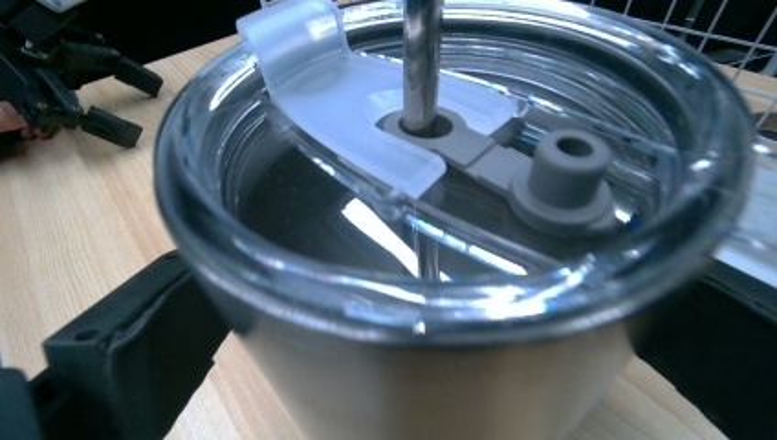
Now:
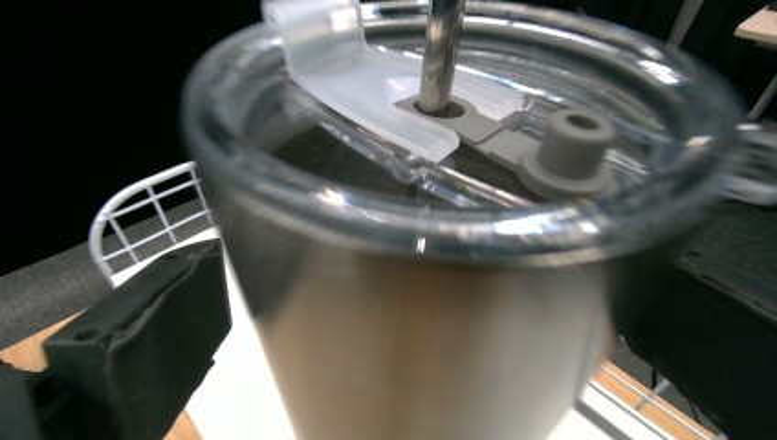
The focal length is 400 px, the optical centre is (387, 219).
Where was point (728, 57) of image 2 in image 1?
out of view
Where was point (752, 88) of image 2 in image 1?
out of view
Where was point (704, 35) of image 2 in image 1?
out of view
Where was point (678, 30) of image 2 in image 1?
out of view
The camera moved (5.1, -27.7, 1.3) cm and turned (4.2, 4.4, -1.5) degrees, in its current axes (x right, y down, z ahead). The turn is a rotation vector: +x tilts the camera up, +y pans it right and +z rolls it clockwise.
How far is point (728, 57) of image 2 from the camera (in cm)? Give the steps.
Same point in image 1: out of view, so can't triangulate
Depth ≈ 149.2 cm
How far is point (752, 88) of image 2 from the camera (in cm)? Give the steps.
Same point in image 1: out of view, so can't triangulate
Depth ≈ 149.5 cm
